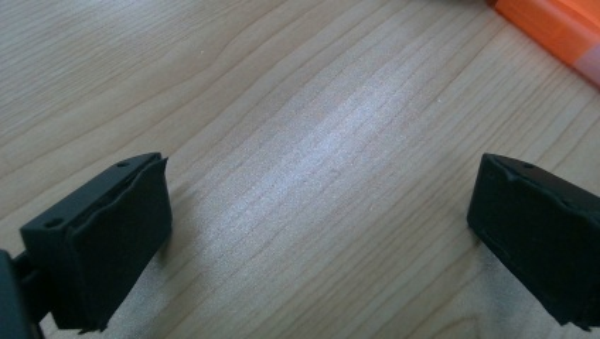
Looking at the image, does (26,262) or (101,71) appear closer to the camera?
(26,262)

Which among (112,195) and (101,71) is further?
(101,71)

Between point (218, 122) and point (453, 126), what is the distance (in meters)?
0.084

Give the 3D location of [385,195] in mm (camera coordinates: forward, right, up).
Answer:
(99, 28, -9)

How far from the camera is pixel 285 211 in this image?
9.6 cm

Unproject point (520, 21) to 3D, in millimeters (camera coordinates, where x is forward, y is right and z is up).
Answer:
(127, 93, 62)

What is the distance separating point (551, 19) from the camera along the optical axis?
0.389 feet

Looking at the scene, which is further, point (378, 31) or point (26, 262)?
point (378, 31)

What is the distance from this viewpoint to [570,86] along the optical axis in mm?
117

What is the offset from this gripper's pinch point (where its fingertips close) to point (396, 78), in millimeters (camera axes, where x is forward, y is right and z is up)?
(5, 27, 42)

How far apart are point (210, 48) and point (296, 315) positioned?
0.336 ft

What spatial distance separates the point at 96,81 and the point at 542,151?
16.4 centimetres

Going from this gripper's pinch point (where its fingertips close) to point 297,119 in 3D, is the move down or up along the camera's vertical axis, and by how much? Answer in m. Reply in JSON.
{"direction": "up", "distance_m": 0.024}

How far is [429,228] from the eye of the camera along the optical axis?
95mm

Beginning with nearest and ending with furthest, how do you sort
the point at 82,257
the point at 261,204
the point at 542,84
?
the point at 82,257
the point at 261,204
the point at 542,84

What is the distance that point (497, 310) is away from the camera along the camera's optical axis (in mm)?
86

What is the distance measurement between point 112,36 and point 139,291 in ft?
0.334

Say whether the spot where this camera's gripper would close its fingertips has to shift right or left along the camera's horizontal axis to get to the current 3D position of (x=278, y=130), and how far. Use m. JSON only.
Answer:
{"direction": "left", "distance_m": 0.018}

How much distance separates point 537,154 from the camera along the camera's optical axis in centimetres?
10.6

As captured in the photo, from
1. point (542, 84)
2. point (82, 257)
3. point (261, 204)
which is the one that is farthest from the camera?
point (542, 84)

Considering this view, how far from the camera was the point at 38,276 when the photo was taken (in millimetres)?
53

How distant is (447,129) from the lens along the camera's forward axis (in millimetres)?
109

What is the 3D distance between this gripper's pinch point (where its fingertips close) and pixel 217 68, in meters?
0.062

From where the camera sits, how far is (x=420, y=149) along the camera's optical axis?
0.347 feet

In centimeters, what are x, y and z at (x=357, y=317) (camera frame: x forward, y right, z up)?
(8.5, 1.6, -4.1)

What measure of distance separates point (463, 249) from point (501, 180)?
28mm

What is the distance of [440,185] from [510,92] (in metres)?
0.051
